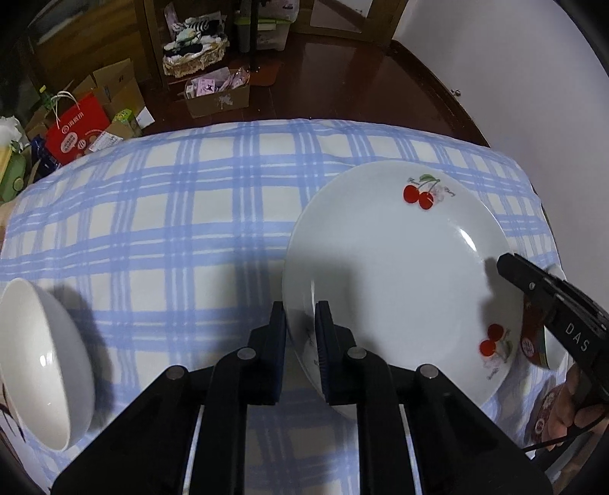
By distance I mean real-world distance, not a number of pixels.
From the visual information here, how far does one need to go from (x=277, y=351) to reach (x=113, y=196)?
0.591 ft

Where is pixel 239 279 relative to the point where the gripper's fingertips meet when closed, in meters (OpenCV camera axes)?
(-0.040, -0.015, 0.016)

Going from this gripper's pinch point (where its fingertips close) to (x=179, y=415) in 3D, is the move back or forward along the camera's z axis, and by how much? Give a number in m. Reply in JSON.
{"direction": "back", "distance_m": 0.083}

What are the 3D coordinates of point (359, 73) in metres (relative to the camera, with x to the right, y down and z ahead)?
(0.319, -0.975, 1.015)

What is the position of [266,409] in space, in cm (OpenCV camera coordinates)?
(-2.2, 10.0, 12.0)

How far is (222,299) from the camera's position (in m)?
0.140

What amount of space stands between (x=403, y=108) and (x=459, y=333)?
1.212 metres

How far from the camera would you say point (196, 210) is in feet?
0.507

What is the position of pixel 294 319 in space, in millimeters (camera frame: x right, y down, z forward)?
(-4, 36, 117)

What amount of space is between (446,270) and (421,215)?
1.91 inches

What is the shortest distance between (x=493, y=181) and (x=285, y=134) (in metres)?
0.260

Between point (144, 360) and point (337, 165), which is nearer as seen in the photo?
point (144, 360)

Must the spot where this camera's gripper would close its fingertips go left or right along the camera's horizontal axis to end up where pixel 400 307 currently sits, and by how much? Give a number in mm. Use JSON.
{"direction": "right", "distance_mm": 69}

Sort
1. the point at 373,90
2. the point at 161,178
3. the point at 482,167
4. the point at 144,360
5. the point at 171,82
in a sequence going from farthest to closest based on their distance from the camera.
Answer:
the point at 373,90, the point at 171,82, the point at 482,167, the point at 161,178, the point at 144,360

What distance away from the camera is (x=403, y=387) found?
6.4 cm

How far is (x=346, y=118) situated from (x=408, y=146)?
2.543 feet

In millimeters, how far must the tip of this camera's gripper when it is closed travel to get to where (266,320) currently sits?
26

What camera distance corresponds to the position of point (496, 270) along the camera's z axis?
14.7 centimetres

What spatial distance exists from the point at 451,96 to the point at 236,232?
1.524 m

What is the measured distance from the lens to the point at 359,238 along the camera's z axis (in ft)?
0.516

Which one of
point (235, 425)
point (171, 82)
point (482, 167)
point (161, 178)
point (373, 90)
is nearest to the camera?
point (235, 425)

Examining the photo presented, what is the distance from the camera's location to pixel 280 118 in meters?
0.779

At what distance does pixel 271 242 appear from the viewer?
0.157 m

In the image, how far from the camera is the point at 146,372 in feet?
0.384

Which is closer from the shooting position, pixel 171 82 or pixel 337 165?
pixel 337 165

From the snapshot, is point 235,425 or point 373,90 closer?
point 235,425

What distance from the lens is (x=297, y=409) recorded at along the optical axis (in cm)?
12.2
